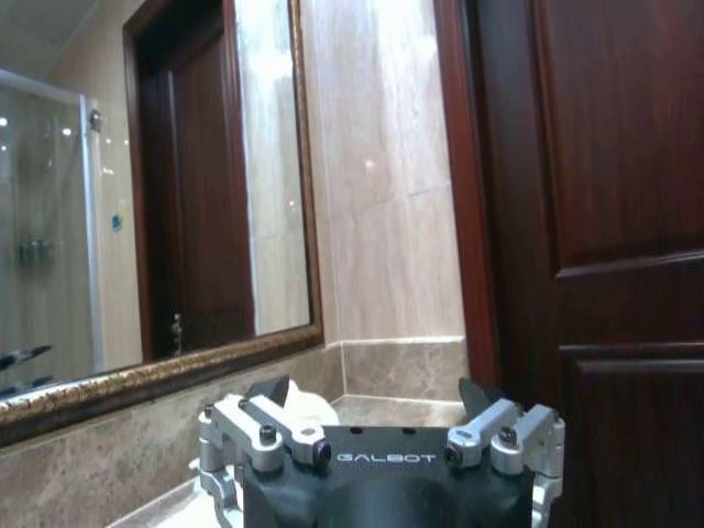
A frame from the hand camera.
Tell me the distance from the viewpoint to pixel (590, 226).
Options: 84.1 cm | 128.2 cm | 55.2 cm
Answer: 84.1 cm
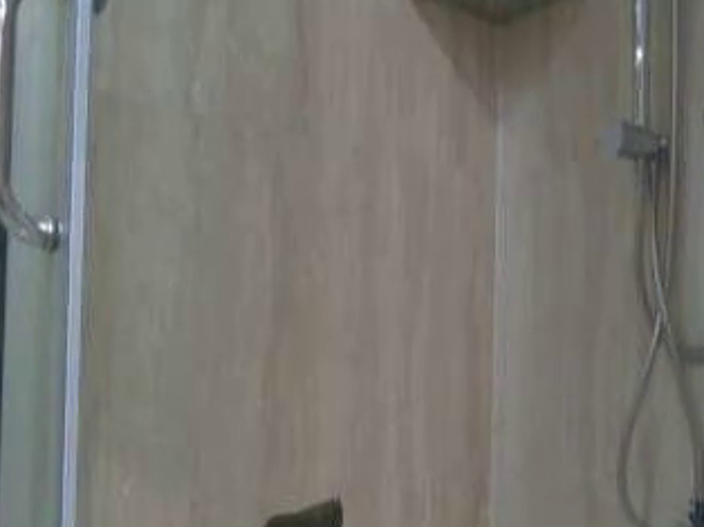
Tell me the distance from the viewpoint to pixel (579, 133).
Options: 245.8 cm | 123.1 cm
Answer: 123.1 cm
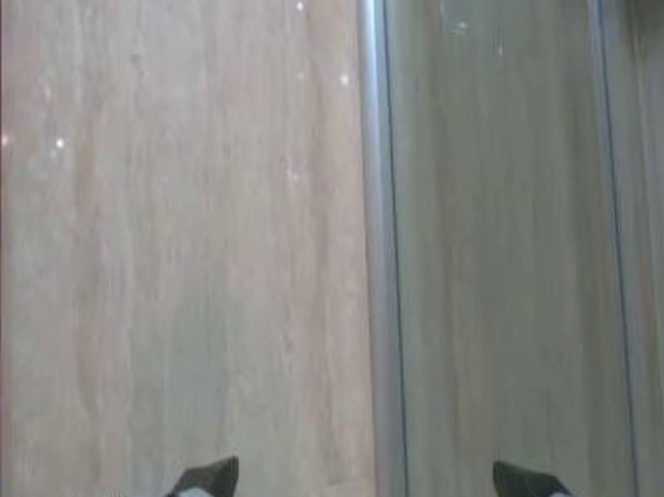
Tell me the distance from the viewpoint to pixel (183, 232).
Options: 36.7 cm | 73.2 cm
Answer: 73.2 cm
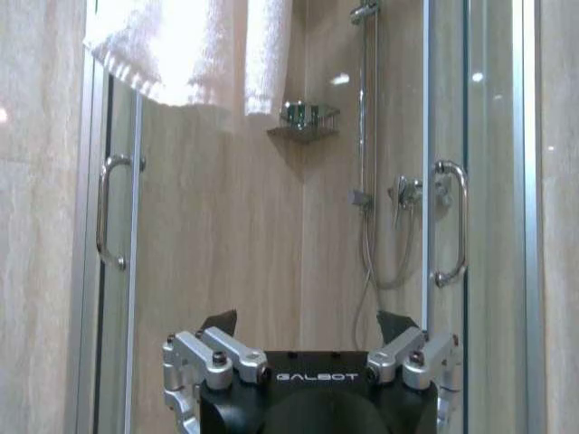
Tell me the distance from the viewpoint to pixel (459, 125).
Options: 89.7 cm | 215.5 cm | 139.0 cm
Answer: 89.7 cm
